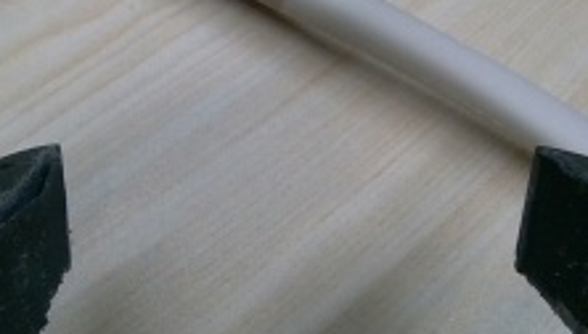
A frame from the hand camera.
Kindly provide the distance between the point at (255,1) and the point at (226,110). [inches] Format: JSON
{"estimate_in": 1.4}
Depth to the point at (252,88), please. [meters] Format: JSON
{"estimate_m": 0.142}
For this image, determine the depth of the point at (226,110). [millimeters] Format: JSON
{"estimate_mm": 139}
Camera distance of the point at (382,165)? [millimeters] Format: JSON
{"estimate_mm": 139}
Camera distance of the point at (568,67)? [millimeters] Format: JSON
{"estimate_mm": 162}
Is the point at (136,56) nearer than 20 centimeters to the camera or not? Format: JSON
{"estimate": true}
